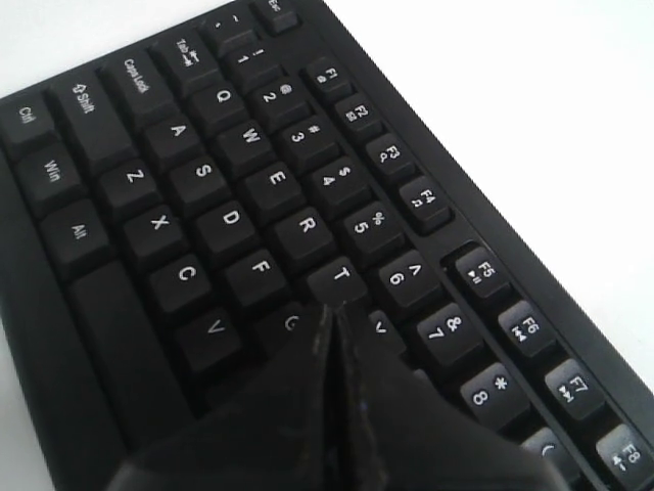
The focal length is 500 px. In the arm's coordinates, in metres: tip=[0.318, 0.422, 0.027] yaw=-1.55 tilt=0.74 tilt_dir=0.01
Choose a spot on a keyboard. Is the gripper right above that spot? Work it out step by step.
Keyboard: at (228, 173)
Spot straight below the gripper: (330, 373)
Gap right in the image ≈ -0.033 m
Gap up in the image ≈ 0.062 m
Image right, in the arm's axes = (cos(yaw), sin(yaw)) = (cos(-1.55), sin(-1.55)) = (0.021, -1.000)
Image up, in the arm's axes = (-sin(yaw), cos(yaw)) = (1.000, 0.021)
Move = gap right × image right + gap up × image up = -0.033 × (0.021, -1.000) + 0.062 × (1.000, 0.021) = (0.061, 0.034) m
Target = tip + move = (0.318, 0.422) + (0.061, 0.034) = (0.379, 0.456) m
Distance to move = √(0.061² + 0.034²) = 0.070 m
Lined up (within 0.02 m)? 0.070 ≥ 0.02, so no
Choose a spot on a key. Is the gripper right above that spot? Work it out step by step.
Key: at (51, 183)
Spot straight below the gripper: (330, 373)
Gap right in the image ≈ -0.087 m
Gap up in the image ≈ 0.057 m
Image right, in the arm's axes = (cos(yaw), sin(yaw)) = (cos(-1.55), sin(-1.55)) = (0.021, -1.000)
Image up, in the arm's axes = (-sin(yaw), cos(yaw)) = (1.000, 0.021)
Move = gap right × image right + gap up × image up = -0.087 × (0.021, -1.000) + 0.057 × (1.000, 0.021) = (0.055, 0.088) m
Target = tip + move = (0.318, 0.422) + (0.055, 0.088) = (0.373, 0.510) m
Distance to move = √(0.055² + 0.088²) = 0.104 m
Lined up (within 0.02 m)? 0.104 ≥ 0.02, so no
